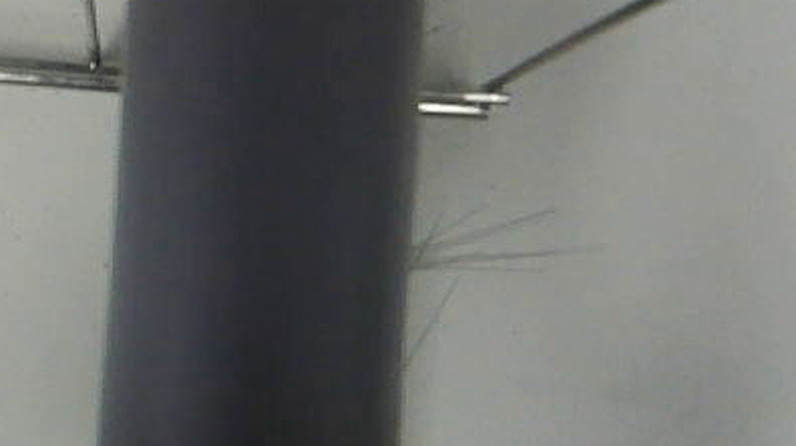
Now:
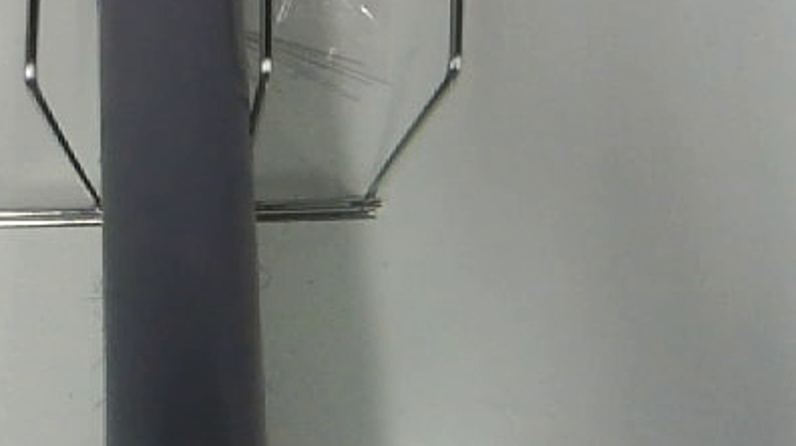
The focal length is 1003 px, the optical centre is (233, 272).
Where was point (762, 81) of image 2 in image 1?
out of view
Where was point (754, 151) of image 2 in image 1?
out of view
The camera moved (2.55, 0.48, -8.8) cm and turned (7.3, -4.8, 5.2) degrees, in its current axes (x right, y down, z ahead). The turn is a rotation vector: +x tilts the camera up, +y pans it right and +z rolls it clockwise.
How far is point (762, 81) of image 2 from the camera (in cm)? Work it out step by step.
In image 1: out of view, so can't triangulate
Depth by eye ≈ 28.5 cm
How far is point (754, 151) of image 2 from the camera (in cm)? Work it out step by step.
In image 1: out of view, so can't triangulate
Depth by eye ≈ 28.3 cm
